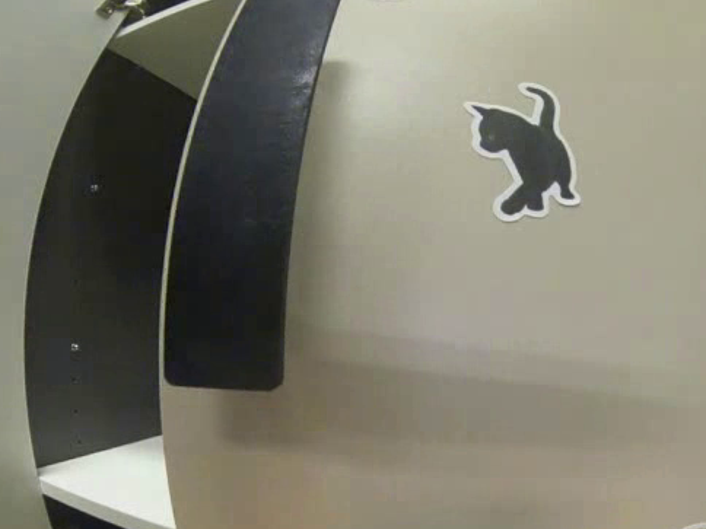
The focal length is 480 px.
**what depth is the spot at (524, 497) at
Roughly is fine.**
13cm.

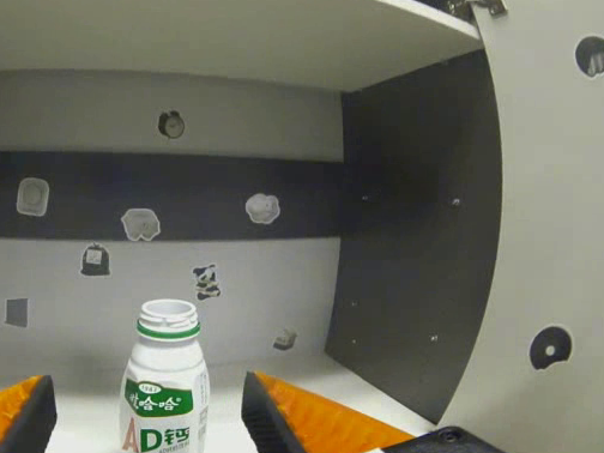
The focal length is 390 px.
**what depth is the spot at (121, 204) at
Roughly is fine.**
41cm.

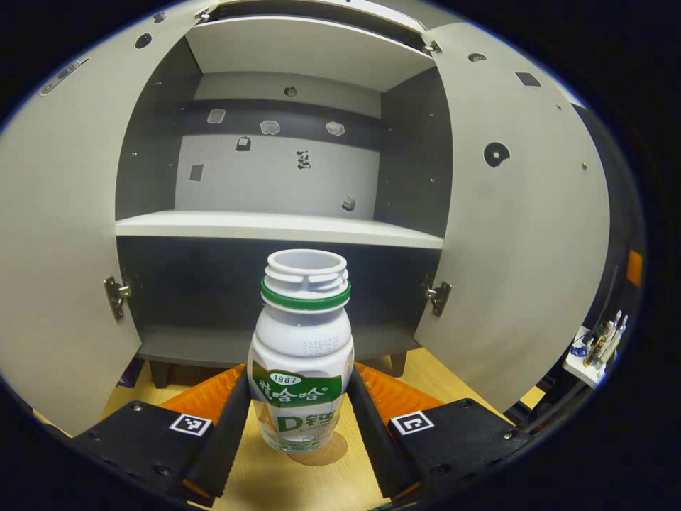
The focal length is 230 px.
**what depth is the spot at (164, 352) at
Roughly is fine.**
21cm.

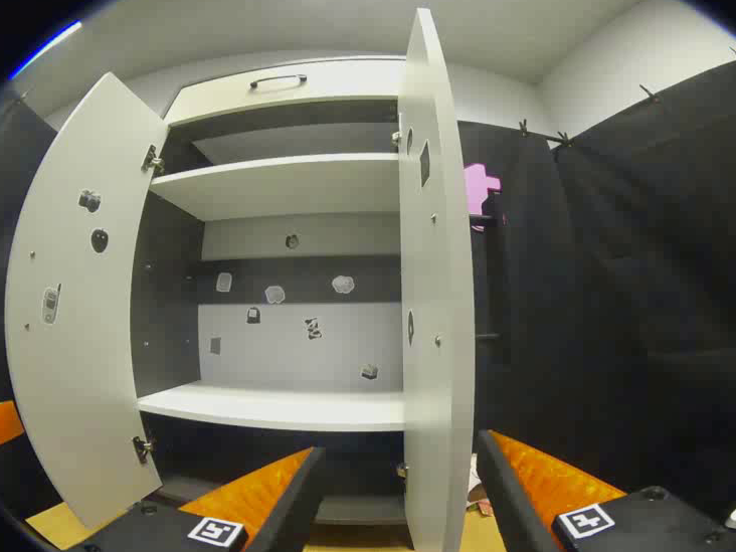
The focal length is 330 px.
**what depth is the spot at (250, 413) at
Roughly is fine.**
46cm.

